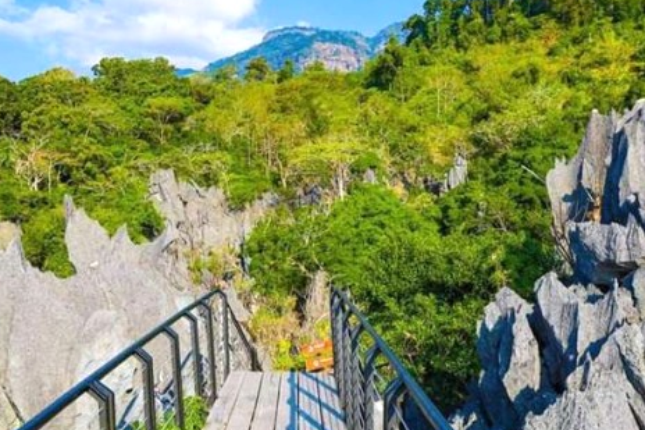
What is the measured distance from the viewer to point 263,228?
917 inches

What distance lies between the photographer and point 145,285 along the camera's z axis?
369 inches

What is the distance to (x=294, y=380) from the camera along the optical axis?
17.4ft

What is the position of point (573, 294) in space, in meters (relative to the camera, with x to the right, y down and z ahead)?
(3.24, 1.02, 7.87)

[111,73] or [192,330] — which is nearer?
[192,330]

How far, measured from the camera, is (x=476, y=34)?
5964cm

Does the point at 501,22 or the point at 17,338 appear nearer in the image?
the point at 17,338

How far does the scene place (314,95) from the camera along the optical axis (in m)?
48.6

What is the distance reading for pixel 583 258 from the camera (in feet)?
35.0

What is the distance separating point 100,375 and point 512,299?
7.22 m

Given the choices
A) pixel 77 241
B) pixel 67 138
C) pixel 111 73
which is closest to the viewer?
pixel 77 241

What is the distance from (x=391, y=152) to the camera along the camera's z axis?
34584 mm

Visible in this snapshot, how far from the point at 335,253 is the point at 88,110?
27199 millimetres

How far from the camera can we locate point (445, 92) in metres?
45.5

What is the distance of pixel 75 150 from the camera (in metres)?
34.7

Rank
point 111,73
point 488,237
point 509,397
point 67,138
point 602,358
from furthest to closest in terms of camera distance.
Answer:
1. point 111,73
2. point 67,138
3. point 488,237
4. point 509,397
5. point 602,358

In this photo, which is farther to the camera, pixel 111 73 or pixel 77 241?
pixel 111 73

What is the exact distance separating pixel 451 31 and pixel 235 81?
22806mm

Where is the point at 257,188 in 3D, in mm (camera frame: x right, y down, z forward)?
(-3421, -1402, 32672)

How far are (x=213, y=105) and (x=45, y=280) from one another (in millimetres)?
42028

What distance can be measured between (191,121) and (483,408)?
41798 mm

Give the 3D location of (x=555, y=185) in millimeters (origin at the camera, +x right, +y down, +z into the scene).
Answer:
(6216, -780, 16301)

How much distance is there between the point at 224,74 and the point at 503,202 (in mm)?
44558
